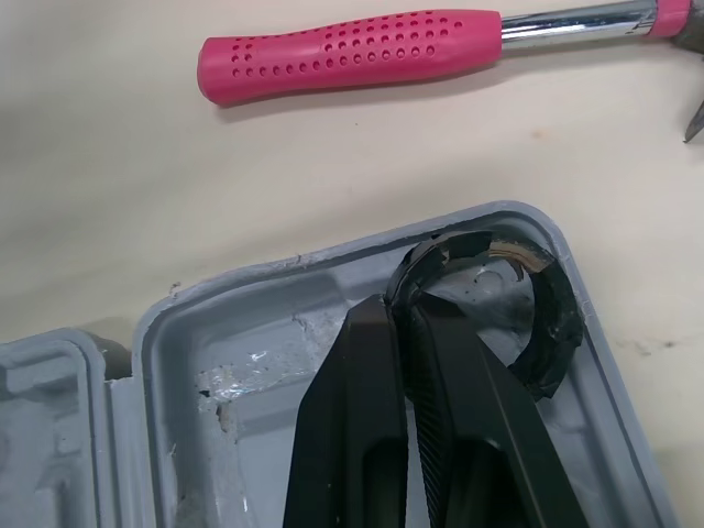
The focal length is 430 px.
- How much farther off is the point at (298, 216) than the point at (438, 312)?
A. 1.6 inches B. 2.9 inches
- B.
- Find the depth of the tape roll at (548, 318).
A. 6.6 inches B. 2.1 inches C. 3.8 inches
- C.
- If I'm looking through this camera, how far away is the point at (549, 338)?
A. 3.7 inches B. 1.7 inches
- A.
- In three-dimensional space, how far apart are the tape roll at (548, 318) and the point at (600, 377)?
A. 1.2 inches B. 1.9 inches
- A.
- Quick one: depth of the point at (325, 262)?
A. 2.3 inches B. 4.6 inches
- B.
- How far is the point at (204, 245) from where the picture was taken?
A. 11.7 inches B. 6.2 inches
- B.
